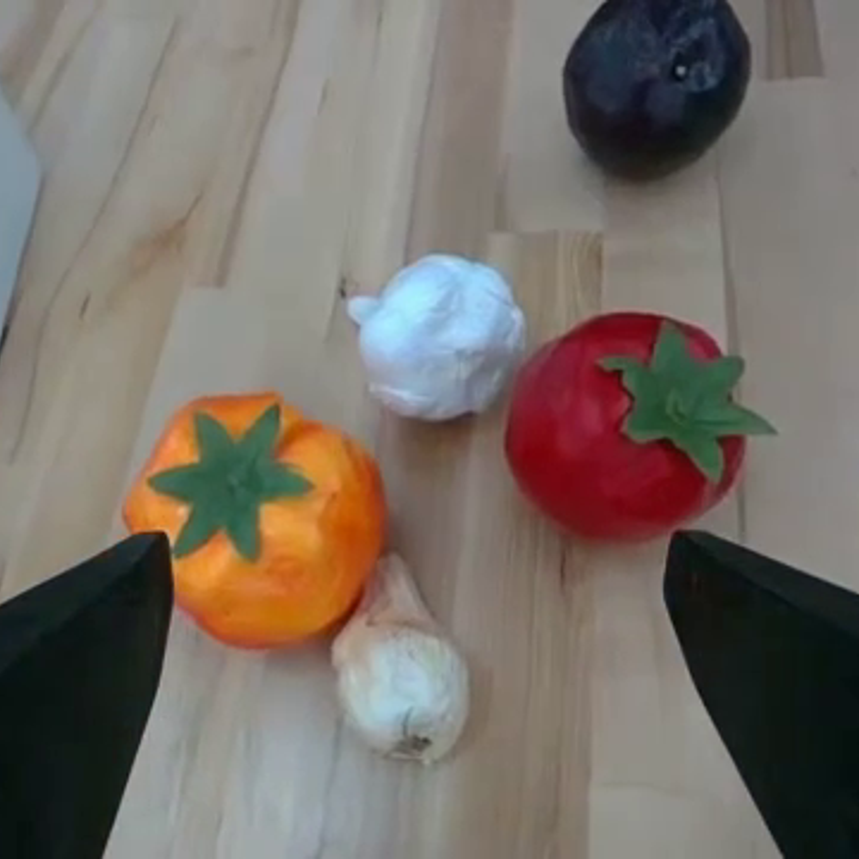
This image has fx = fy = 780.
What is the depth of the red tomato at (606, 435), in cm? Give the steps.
Actual span: about 6.8 cm
Opposite edges: (517, 480), (741, 368)
Apparent span = sqrt((741 - 517)^2 + (480 - 368)^2) = 250 px
Depth = focal length * actual span / apparent span = 780 * 6.8 / 250 = 21.2 cm
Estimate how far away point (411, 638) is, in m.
0.218
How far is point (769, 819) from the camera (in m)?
0.085
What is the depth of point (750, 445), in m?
0.257
